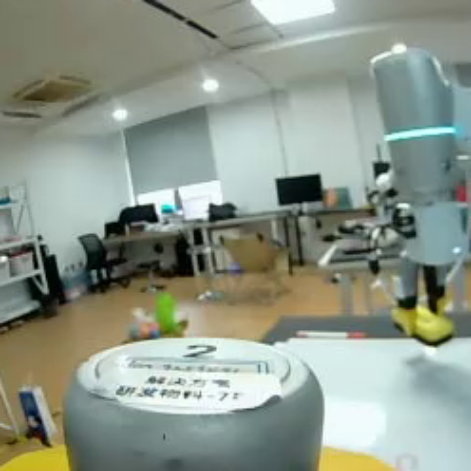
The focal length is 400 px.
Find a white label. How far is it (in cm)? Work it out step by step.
Position in the image: (190, 390)
Opposite edges: (105, 382), (280, 394)
Size in the image = √((280 - 105)² + (394 - 382)²) = 175 px
True size ≈ 3.2 cm
Depth = focal length × true size / size in the image = 400 × 3.2 / 175 = 7.3 cm
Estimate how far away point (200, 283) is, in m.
5.09
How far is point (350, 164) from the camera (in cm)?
477.3
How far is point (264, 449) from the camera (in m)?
0.06
